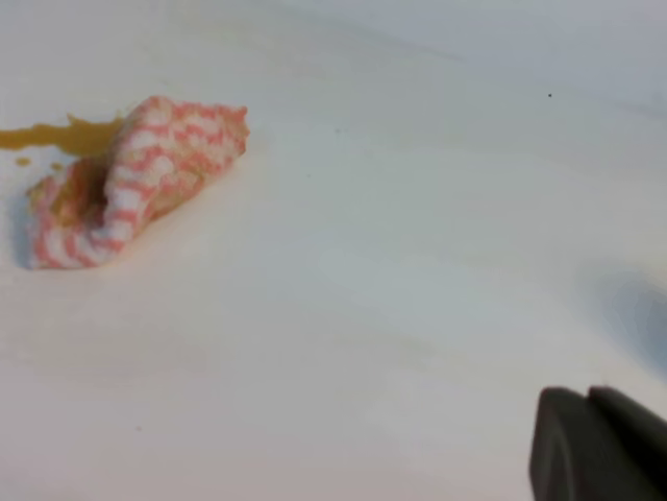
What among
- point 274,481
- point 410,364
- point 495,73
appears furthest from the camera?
point 495,73

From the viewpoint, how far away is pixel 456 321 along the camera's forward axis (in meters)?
0.319

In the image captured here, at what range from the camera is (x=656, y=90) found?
578 mm

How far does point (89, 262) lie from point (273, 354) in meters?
0.091

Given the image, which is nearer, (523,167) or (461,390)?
(461,390)

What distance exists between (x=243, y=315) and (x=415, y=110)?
0.257 meters

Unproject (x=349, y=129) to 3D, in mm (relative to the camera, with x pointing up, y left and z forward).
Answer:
(94, -19, 431)

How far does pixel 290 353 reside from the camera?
0.280 m

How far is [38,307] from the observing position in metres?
0.265

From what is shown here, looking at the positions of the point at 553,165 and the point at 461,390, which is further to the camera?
the point at 553,165

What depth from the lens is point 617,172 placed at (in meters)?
0.480

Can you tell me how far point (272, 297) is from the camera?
0.988ft

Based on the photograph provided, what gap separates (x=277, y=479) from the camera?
236mm

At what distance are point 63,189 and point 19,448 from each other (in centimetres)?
12.2

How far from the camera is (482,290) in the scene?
34.1 centimetres

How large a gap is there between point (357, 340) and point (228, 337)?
0.060 m

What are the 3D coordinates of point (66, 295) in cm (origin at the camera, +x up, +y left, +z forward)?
(-1.1, 11.0, 27.3)

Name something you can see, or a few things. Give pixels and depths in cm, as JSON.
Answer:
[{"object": "rag", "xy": [134, 177], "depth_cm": 28.3}, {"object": "stain", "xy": [58, 133], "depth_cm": 35.0}]
